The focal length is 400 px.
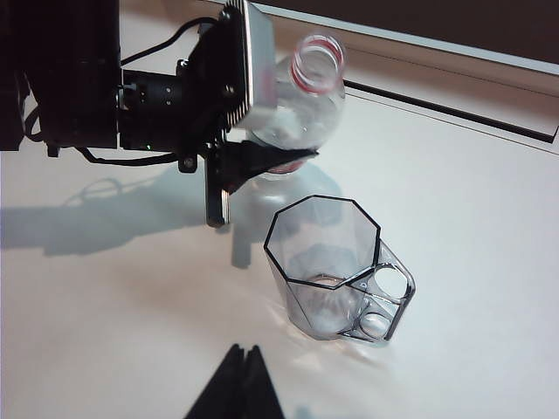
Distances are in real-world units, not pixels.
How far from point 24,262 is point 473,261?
1.476 feet

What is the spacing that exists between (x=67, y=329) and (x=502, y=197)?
444mm

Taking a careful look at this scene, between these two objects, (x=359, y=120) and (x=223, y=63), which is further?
(x=359, y=120)

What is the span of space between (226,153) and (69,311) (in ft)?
0.75

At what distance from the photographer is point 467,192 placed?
1.388ft

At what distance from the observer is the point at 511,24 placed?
52.0 cm

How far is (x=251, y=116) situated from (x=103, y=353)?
9.90 inches

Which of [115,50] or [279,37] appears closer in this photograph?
[115,50]

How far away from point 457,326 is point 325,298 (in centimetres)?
14.5

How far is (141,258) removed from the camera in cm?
40.7

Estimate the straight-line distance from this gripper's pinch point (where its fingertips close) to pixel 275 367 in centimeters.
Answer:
24.6

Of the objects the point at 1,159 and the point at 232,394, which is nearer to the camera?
the point at 232,394

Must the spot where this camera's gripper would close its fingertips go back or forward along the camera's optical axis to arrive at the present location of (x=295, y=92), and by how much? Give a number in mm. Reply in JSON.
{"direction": "forward", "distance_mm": 162}

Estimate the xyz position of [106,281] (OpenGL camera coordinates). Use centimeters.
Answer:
(-17.5, -7.2, -39.3)

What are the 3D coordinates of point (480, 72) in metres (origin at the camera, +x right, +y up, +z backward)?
(0.275, 0.190, -0.560)

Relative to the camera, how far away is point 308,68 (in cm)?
24.8

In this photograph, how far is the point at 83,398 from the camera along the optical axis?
322 mm

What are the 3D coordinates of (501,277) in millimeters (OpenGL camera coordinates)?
(194, -62, -357)

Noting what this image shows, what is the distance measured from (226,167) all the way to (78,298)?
0.714 feet

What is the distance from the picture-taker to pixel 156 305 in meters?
0.37

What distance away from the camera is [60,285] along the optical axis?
1.295 feet

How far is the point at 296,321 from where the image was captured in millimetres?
311

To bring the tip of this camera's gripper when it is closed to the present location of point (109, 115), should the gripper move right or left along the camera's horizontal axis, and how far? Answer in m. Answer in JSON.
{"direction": "left", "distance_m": 0.112}

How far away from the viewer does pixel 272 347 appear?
1.097 ft

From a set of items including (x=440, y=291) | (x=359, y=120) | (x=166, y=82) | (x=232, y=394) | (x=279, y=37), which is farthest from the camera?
(x=279, y=37)

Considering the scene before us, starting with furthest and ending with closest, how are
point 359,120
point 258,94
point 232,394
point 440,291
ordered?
point 359,120
point 440,291
point 258,94
point 232,394

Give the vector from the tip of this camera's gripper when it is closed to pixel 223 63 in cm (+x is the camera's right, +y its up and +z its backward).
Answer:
(-2.9, 12.6, -14.8)
